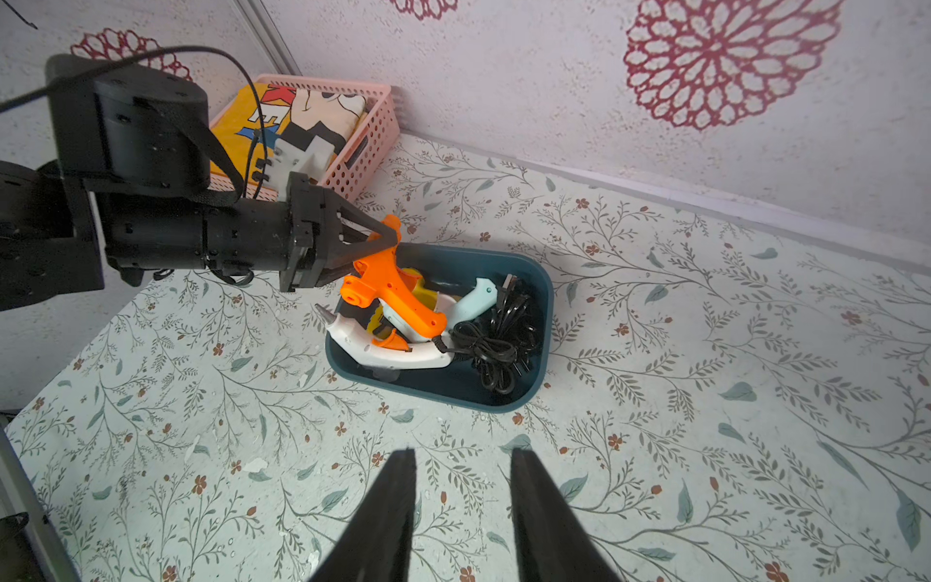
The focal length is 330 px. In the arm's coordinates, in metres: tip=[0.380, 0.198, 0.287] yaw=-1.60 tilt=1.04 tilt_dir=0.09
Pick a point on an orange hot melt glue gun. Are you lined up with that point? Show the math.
Orange hot melt glue gun: pixel (386, 283)
Going straight down, the gripper lands at: (516, 495)
Offset right in the image ≈ -0.109 m
Offset up in the image ≈ 0.164 m
Image right, in the arm's axes = (cos(yaw), sin(yaw)) = (cos(-1.60), sin(-1.60)) = (-0.029, -1.000)
Image up, in the arm's axes = (-sin(yaw), cos(yaw)) = (1.000, -0.029)
Move = offset right × image right + offset up × image up = -0.109 × (-0.029, -1.000) + 0.164 × (1.000, -0.029) = (0.167, 0.104) m
New position = tip + move = (0.380, 0.198) + (0.167, 0.104) = (0.547, 0.302) m
Distance to move = √(0.167² + 0.104²) = 0.197 m
Lined up (within 0.02 m)? 0.197 ≥ 0.02, so no
